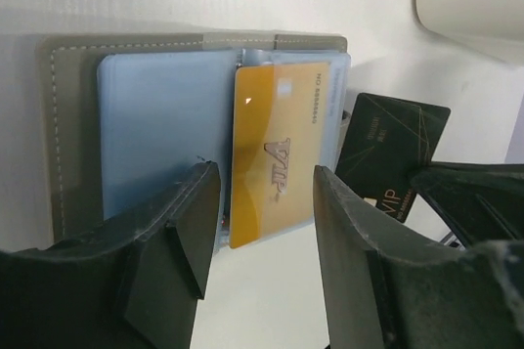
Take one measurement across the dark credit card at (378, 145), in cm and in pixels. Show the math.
True size ~ 5.0 cm
Endpoints: (347, 132), (423, 164)
Apparent size = sqrt((423 - 347)**2 + (164 - 132)**2) = 82 px
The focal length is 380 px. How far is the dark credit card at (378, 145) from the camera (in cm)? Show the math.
Depth = focal length * true size / apparent size = 380 * 5.0 / 82 = 23.2 cm
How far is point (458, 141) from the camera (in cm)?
41.0
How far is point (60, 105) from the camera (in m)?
0.12
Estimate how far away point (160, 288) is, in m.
0.08
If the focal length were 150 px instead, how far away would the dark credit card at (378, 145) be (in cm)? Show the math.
Depth = focal length * true size / apparent size = 150 * 5.0 / 82 = 9.1 cm
